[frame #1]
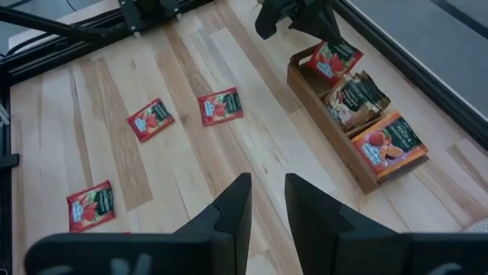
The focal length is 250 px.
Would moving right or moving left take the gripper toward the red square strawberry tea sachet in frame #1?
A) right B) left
B
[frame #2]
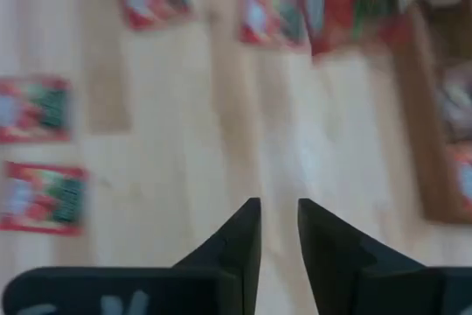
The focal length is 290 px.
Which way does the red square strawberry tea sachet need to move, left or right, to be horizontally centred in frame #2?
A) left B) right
B
